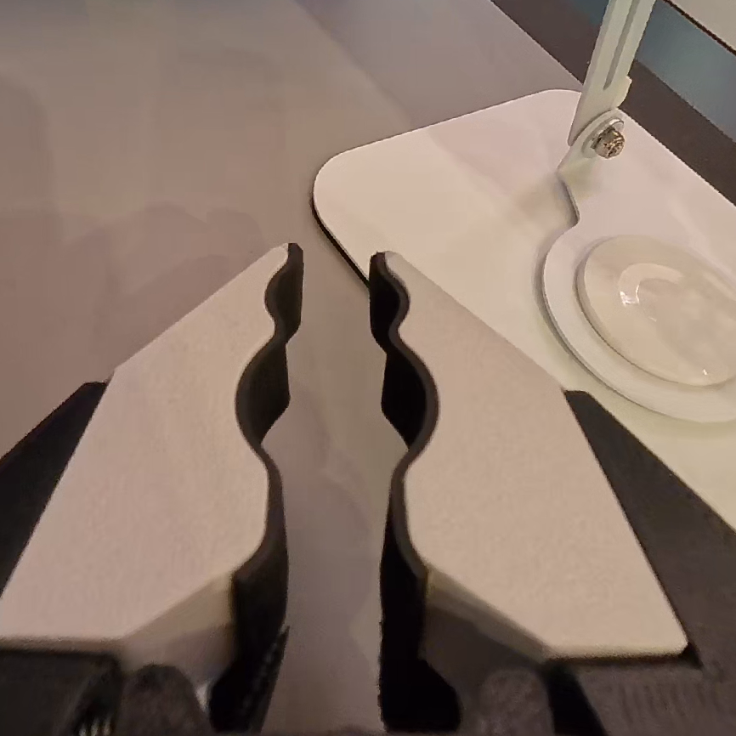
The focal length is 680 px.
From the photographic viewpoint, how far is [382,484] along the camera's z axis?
0.628 feet

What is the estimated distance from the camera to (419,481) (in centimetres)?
8.2

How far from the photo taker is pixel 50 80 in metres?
0.24

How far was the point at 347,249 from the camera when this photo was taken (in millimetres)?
229

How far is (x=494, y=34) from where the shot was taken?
33.3 centimetres

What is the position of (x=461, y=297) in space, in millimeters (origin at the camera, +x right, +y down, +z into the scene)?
(30, -25, 230)

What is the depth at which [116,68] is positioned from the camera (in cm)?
25.7

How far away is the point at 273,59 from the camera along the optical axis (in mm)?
282

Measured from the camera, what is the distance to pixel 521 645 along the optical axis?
67 millimetres

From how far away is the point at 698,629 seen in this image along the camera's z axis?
6.9 cm
